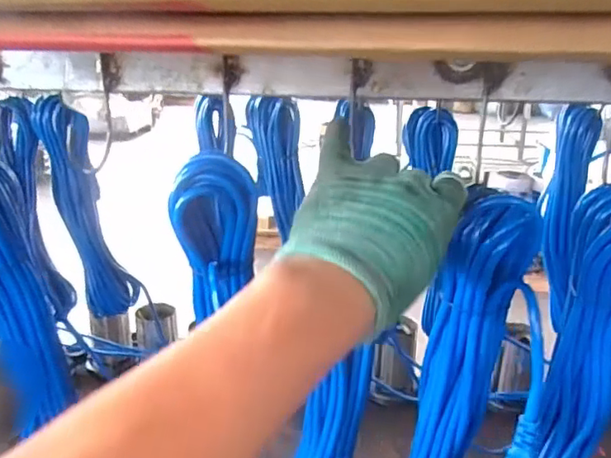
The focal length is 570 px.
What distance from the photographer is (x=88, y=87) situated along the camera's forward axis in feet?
1.53

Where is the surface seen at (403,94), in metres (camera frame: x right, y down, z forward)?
(0.076, -0.104, 0.439)

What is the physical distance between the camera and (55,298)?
0.89 metres

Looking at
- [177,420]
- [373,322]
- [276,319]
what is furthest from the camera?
[373,322]

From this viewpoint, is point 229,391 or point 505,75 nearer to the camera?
point 229,391

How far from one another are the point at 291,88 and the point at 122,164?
0.68 m

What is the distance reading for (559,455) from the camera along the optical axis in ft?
1.58

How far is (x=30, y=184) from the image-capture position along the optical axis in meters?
0.86

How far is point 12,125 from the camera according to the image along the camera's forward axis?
0.83 m

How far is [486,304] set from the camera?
42.4 cm

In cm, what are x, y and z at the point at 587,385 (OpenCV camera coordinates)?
(23.0, 12.8, 46.2)

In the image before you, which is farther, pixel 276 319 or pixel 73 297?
pixel 73 297

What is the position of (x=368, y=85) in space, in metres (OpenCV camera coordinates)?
(0.049, -0.111, 0.440)

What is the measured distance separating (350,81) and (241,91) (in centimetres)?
8.7

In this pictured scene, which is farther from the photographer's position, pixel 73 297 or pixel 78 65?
pixel 73 297

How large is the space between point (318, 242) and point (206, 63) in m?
0.21

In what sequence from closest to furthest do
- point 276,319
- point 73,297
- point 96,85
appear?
point 276,319 < point 96,85 < point 73,297

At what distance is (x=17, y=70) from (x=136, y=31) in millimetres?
342

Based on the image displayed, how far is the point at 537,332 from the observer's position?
14.45 inches

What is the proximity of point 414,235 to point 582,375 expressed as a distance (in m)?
0.24

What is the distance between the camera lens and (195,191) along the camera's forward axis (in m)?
0.41

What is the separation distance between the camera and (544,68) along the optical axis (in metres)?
0.42

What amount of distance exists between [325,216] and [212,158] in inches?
4.50
